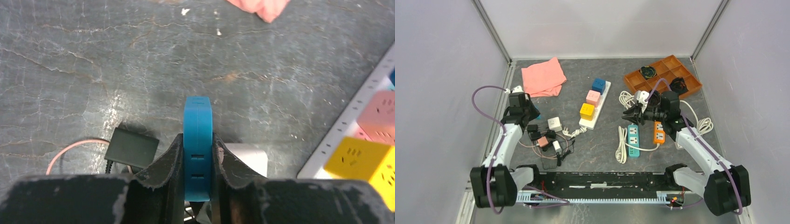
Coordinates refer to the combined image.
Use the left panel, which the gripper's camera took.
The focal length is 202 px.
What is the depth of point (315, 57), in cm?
29.1
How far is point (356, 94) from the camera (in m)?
0.317
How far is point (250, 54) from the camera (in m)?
0.263
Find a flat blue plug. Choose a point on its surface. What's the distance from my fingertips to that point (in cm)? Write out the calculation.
Where the fingertips would meet: pixel (198, 137), depth: about 14.9 cm
Flat blue plug: pixel (197, 117), depth: about 11.3 cm
Ahead = object depth - fingertip depth = 11.3 - 14.9 = -3.6 cm
Right of the fingertips: about 0.0 cm
Down from the fingertips: about -1.6 cm
Straight-line distance = sqrt(ahead^2 + right^2 + down^2) = sqrt((-3.6)^2 + 0.0^2 + (-1.6)^2) = 3.9 cm
